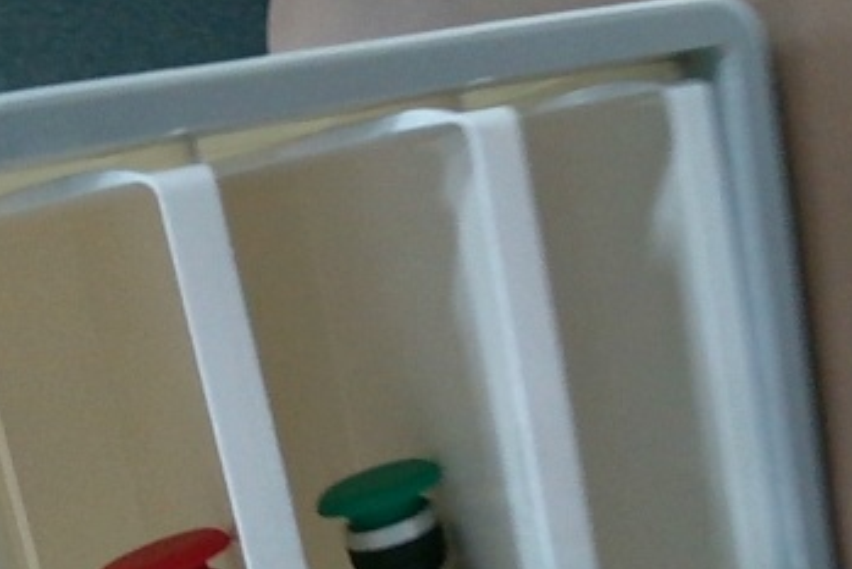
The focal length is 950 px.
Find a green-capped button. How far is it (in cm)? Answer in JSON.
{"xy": [382, 494], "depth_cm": 27.7}
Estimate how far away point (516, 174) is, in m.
0.207
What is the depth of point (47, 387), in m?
0.467
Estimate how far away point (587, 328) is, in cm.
24.7
